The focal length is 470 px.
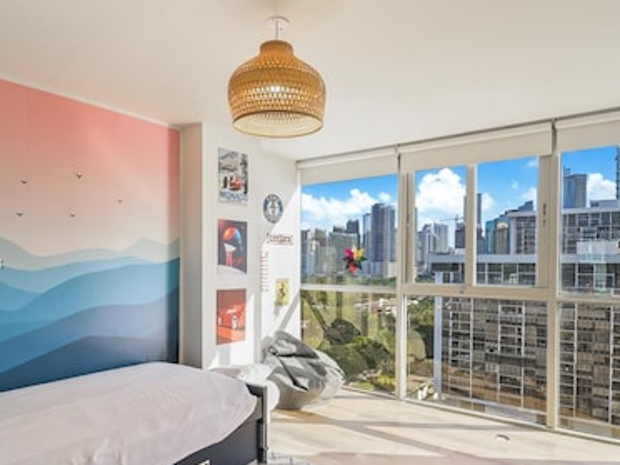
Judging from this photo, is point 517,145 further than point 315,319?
No

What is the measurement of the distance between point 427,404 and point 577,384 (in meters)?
1.32

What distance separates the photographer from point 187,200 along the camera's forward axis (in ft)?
13.0

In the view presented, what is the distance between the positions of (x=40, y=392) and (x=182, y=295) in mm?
1352

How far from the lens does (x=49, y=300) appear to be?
124 inches

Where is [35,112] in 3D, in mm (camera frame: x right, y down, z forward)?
(-1767, -764, 3151)

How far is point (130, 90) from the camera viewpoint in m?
3.22

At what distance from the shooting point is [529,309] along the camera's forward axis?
380cm

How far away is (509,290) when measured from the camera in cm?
387

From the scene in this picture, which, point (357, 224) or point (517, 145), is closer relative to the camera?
point (517, 145)

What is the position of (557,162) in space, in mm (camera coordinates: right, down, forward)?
(1962, -543, 3694)

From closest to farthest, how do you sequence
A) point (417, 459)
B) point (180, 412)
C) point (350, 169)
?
point (180, 412), point (417, 459), point (350, 169)

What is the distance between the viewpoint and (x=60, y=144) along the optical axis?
10.7ft

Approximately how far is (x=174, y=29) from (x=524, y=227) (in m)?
3.01

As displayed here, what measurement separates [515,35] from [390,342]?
3096 millimetres

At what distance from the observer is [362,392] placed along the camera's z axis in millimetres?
4760

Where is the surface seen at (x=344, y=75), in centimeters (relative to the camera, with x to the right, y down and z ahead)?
(21, -93, 289)

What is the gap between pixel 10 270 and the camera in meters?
2.98

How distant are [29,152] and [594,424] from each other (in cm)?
451

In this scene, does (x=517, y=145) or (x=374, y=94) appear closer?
(x=374, y=94)

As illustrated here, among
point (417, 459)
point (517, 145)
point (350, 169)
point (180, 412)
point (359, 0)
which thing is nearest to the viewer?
point (359, 0)

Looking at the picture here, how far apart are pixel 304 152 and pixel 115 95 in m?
1.98

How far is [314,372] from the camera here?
4330 millimetres
